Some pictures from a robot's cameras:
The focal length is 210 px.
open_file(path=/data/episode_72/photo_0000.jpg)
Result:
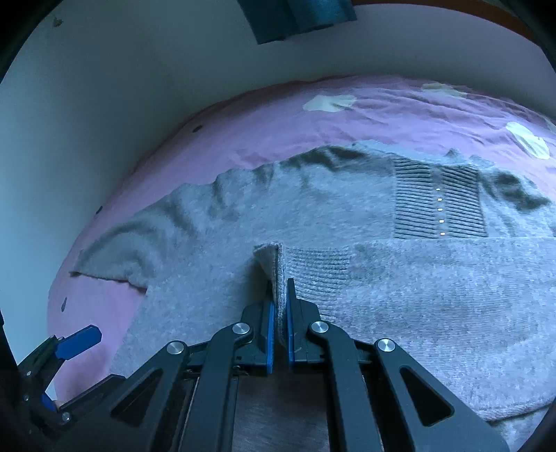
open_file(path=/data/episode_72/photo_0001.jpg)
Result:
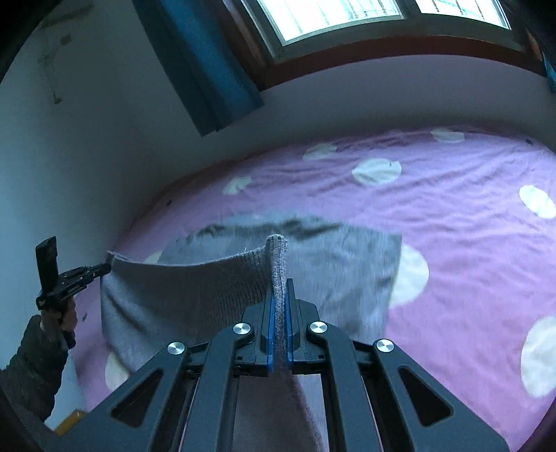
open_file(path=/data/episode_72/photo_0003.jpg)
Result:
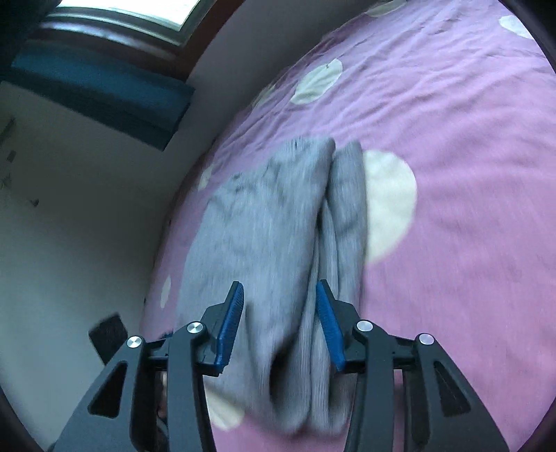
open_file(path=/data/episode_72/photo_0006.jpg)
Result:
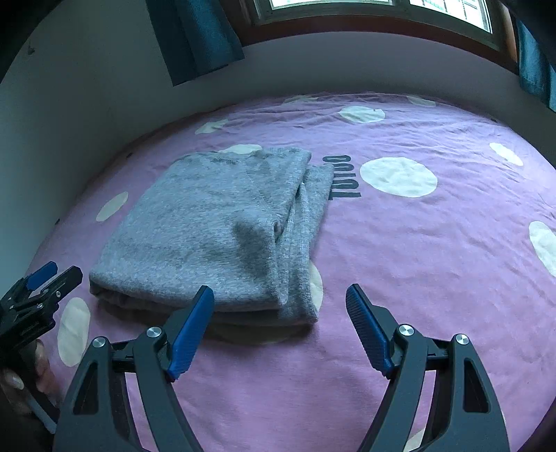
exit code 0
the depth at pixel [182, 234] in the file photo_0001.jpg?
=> 20.0 inches
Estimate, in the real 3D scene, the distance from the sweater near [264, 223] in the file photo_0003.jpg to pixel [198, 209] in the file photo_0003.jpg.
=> 14.2 inches
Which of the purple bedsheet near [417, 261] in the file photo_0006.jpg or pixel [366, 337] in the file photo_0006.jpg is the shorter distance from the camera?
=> pixel [366, 337] in the file photo_0006.jpg
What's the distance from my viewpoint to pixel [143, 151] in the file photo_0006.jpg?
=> 23.5 inches
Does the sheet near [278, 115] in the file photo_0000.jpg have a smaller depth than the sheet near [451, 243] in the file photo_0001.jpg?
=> nope
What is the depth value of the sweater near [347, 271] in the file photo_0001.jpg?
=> 9.5 inches
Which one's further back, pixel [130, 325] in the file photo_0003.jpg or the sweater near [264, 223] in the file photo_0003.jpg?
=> pixel [130, 325] in the file photo_0003.jpg
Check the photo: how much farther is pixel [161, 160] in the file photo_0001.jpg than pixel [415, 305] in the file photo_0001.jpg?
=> 32.1 inches
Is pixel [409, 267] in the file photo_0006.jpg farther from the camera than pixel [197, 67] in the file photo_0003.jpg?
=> nope
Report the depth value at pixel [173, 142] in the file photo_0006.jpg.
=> 21.6 inches
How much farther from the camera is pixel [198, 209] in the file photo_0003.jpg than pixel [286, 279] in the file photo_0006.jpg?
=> 13.6 inches
